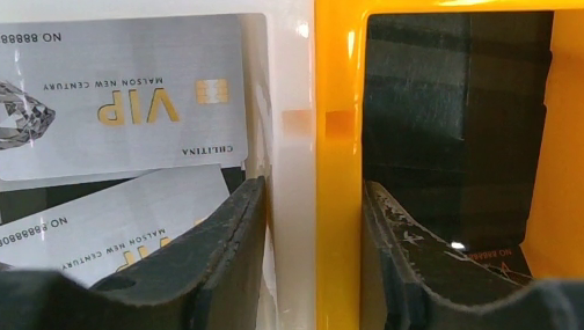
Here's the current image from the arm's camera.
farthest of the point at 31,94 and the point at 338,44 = The point at 31,94
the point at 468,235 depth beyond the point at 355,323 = 0.081 metres
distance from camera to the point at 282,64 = 0.109 metres
